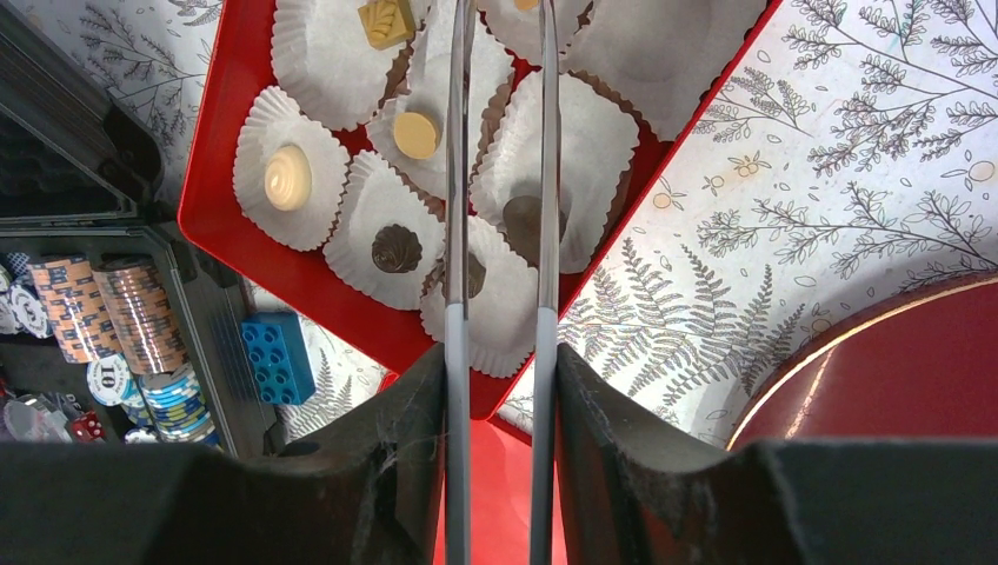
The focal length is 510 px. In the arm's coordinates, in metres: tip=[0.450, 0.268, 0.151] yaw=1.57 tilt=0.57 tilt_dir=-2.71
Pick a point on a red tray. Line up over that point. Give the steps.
Red tray: pixel (383, 330)
Where the gripper would land: (566, 239)
Gap right in the image ≈ -0.099 m
Gap up in the image ≈ -0.053 m
Image right, in the arm's axes = (cos(yaw), sin(yaw)) = (cos(1.57), sin(1.57)) = (0.001, 1.000)
Image up, in the arm's axes = (-sin(yaw), cos(yaw)) = (-1.000, 0.001)
Move = gap right · image right + gap up · image up = -0.099 · (0.001, 1.000) + (-0.053) · (-1.000, 0.001) = (0.053, -0.099) m
Target = tip + move = (0.450, 0.268) + (0.053, -0.099) = (0.503, 0.169) m
Distance to move = √(0.053² + (-0.099)²) = 0.112 m
Lined up before moving (within 0.02 m)? 0.112 ≥ 0.02, so no
